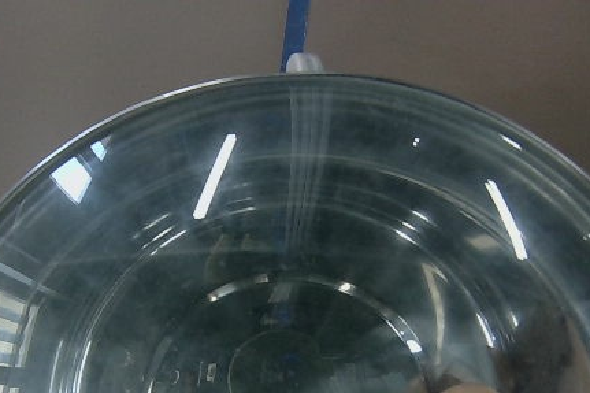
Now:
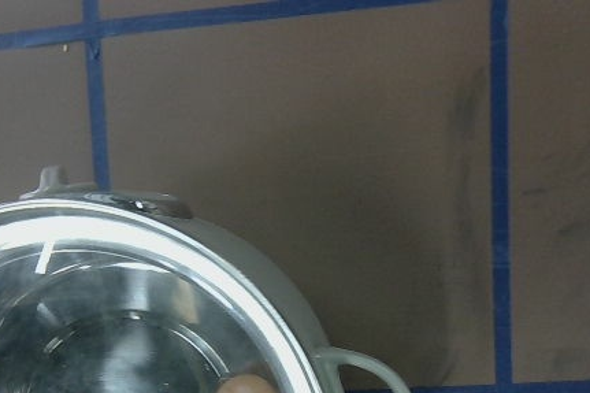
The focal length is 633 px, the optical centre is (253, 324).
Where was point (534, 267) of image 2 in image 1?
out of view
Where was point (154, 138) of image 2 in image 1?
[345, 64]
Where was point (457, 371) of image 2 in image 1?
out of view
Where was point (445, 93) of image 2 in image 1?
out of view
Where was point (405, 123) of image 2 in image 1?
out of view
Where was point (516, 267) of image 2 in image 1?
out of view
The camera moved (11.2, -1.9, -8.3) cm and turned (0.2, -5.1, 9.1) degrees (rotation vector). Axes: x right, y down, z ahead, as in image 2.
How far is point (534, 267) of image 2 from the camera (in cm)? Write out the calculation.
In image 1: out of view, so can't triangulate
Depth by eye ≈ 37.2 cm
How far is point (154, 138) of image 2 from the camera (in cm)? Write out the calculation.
In image 1: (345, 64)
Lens distortion: small
Without the rotation = (345, 64) rotated by (-0.2, 5.1, -9.1) degrees = (360, 47)
Parallax in x = 360 − 154 = 206 px
Pixels from centre = 360 − 253 = 107 px
Depth = (focal length × move right − pixels from centre × move ahead) / parallax = (633 × 11.2 − 107 × (-8.3)) / 206 = (7089.6 − (-888.1)) / 206 = 7977.7 / 206 = 38.7 cm
